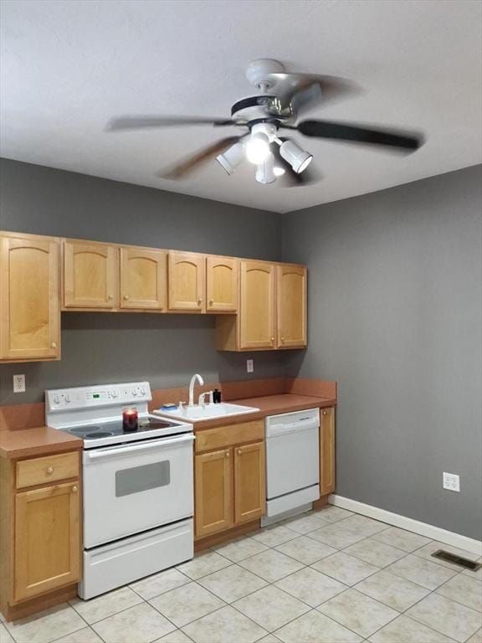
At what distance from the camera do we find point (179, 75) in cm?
222

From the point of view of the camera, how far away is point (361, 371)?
425 centimetres

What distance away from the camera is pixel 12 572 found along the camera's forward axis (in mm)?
2654

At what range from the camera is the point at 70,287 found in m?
3.19

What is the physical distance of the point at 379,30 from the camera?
6.19 feet

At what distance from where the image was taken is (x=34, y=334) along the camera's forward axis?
3045 millimetres

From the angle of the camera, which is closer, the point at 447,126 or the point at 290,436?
the point at 447,126

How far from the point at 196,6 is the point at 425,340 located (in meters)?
2.83

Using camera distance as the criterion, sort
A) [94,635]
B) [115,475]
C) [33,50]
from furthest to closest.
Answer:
[115,475]
[94,635]
[33,50]

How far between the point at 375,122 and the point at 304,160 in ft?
2.60

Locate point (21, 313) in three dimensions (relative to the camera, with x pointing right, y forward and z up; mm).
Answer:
(-1284, 2998, 46)

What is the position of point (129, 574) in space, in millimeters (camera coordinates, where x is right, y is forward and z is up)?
(-665, 3053, -1507)

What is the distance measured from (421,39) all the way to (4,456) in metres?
2.73

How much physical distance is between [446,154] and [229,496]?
8.92 feet

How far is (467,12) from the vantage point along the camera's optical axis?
178 cm

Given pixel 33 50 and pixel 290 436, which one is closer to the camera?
pixel 33 50

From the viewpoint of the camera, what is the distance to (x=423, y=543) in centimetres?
363

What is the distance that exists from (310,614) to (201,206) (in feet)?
9.99

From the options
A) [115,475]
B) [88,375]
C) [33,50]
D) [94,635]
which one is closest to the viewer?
[33,50]

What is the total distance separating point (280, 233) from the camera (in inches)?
196

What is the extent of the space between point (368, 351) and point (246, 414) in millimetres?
1184

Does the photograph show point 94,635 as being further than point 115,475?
No

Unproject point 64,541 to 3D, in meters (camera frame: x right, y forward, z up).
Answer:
(-0.98, 2.83, -1.21)
